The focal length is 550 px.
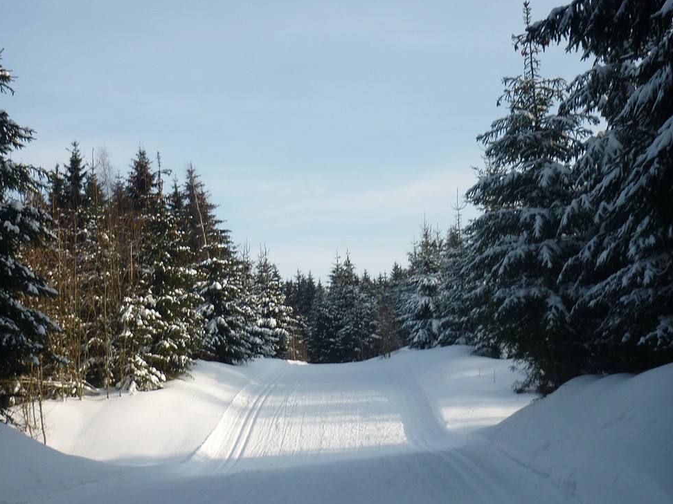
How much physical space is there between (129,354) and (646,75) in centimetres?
1673

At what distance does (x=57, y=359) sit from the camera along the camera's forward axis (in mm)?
11331

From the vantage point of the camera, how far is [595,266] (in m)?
9.51

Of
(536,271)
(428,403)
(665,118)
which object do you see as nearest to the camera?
(665,118)

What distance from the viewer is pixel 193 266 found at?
26680mm

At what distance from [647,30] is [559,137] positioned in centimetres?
684

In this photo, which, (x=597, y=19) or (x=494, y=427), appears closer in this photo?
(x=597, y=19)

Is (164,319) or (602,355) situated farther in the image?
(164,319)

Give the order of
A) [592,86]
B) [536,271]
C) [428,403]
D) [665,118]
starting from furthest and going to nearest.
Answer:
1. [428,403]
2. [536,271]
3. [592,86]
4. [665,118]

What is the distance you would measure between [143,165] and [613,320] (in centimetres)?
2768

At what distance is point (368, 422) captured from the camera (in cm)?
1633

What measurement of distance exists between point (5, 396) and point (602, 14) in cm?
1385

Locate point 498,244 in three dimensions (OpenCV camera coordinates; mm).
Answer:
(3798, -168, 13012)

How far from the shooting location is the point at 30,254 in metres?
15.4

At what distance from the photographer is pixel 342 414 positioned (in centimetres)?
1773

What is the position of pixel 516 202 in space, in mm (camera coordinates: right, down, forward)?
(4464, -1221, 13755)

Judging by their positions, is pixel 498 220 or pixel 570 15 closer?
pixel 570 15

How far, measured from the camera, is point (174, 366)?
67.0ft

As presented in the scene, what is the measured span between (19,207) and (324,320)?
44.5 metres

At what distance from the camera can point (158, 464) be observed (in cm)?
1237

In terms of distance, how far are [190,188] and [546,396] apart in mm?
29880

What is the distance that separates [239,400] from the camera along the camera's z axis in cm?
2063

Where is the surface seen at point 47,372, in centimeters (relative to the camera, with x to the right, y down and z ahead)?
(-879, 367, 1665)
